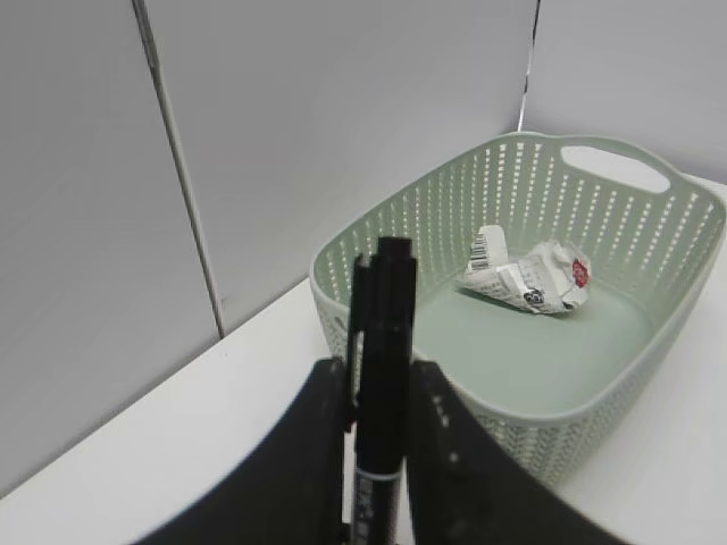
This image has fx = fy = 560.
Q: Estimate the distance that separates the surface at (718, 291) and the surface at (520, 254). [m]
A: 0.133 m
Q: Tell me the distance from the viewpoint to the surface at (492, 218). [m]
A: 0.397 m
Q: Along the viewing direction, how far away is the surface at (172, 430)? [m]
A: 0.310 m
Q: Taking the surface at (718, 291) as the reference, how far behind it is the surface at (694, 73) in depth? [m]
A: 0.105 m
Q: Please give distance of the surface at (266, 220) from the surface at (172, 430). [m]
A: 0.136 m
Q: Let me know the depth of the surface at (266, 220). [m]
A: 0.361 m
